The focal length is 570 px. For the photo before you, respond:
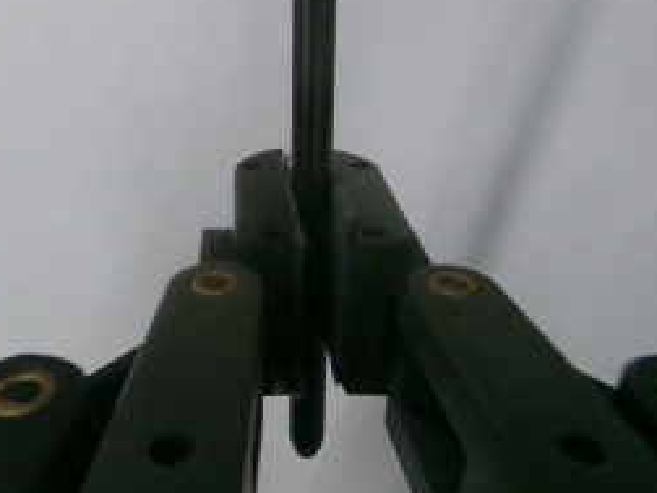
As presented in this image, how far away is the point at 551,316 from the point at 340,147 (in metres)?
0.074

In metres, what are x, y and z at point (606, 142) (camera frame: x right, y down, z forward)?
(0.070, -0.027, 0.153)

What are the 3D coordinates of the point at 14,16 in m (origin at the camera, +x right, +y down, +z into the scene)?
(-0.129, -0.094, 0.220)

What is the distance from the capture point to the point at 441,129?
16.4cm

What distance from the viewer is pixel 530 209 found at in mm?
153

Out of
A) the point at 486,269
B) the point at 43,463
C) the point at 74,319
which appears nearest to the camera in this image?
the point at 43,463

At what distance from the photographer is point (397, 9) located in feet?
0.582

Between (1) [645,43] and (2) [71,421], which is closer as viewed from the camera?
(2) [71,421]

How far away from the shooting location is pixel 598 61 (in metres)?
0.159

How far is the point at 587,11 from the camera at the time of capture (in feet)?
0.536

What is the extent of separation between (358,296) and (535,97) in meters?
0.100

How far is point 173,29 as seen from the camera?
0.197 m

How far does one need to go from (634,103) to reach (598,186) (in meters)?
0.024

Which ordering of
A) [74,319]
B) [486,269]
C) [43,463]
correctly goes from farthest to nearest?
[74,319] > [486,269] > [43,463]

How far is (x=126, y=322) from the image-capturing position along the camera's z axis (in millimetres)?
170

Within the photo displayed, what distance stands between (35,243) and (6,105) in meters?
0.062

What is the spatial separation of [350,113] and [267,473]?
10.5 cm

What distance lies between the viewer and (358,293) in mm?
88

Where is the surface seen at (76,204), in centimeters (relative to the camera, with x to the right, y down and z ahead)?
(-8.6, -1.4, 18.6)

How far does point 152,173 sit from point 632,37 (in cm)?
14.3

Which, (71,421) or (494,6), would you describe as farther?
(494,6)

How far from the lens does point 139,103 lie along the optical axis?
19.2 cm

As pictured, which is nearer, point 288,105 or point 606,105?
point 606,105
